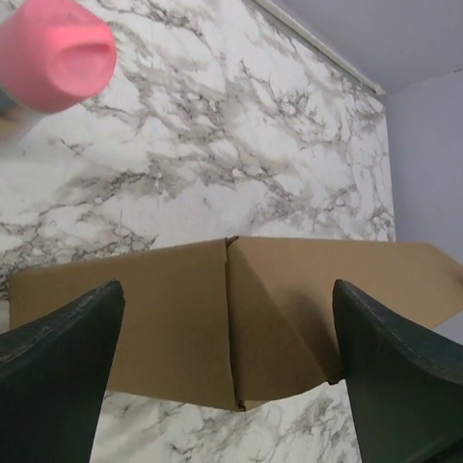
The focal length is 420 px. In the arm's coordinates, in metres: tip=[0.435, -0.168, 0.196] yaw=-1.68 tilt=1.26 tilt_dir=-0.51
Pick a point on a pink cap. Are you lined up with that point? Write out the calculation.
Pink cap: at (53, 48)
Where the gripper would land, going straight down: (225, 289)
Gap right in the picture ≈ -0.048 m
Gap up in the picture ≈ 0.091 m
Picture right, in the arm's axes = (cos(yaw), sin(yaw)) = (cos(-1.68), sin(-1.68)) = (-0.109, -0.994)
Picture up, in the arm's axes = (-sin(yaw), cos(yaw)) = (0.994, -0.109)
Move = gap right * picture right + gap up * picture up = -0.048 * (-0.109, -0.994) + 0.091 * (0.994, -0.109) = (0.096, 0.038) m
New position = tip + move = (0.435, -0.168) + (0.096, 0.038) = (0.531, -0.130) m
Distance to move = sqrt(0.096^2 + 0.038^2) = 0.103 m
Lined up (within 0.02 m)? 0.103 >= 0.02, so no
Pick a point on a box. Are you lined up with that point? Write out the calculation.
Box: at (226, 346)
Where the gripper would land, going straight down: (225, 289)
Gap right in the picture ≈ 0.002 m
Gap up in the picture ≈ -0.020 m
Picture right, in the arm's axes = (cos(yaw), sin(yaw)) = (cos(-1.68), sin(-1.68)) = (-0.109, -0.994)
Picture up, in the arm's axes = (-sin(yaw), cos(yaw)) = (0.994, -0.109)
Move = gap right * picture right + gap up * picture up = 0.002 * (-0.109, -0.994) + (-0.020) * (0.994, -0.109) = (-0.020, 0.000) m
New position = tip + move = (0.435, -0.168) + (-0.020, 0.000) = (0.415, -0.168) m
Distance to move = sqrt((-0.020)^2 + 0.000^2) = 0.02000 m
Lined up (within 0.02 m)? 0.02000 >= 0.02, so no
